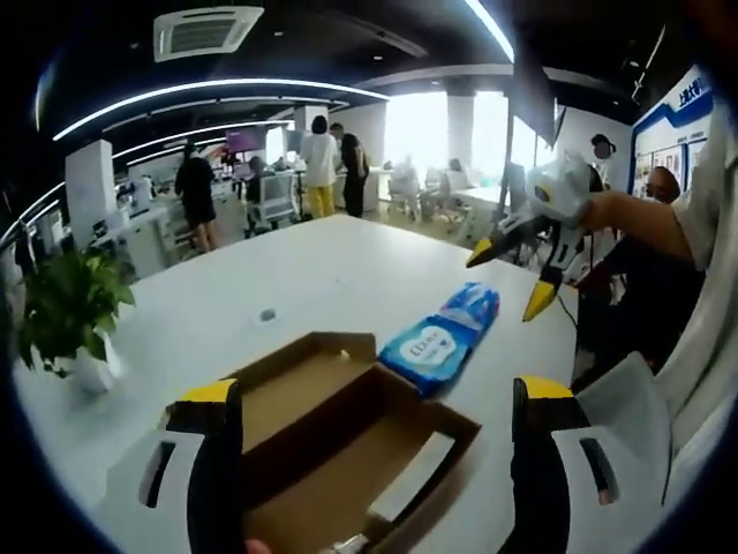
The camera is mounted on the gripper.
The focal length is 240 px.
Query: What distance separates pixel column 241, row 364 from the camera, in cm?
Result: About 37.5 cm
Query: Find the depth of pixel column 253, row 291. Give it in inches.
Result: About 23.4 in
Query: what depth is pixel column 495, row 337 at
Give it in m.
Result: About 0.451 m
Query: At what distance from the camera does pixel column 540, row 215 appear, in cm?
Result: About 25.6 cm
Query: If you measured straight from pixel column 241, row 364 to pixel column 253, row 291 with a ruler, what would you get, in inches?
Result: About 10.4 in
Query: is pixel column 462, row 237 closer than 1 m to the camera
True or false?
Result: False
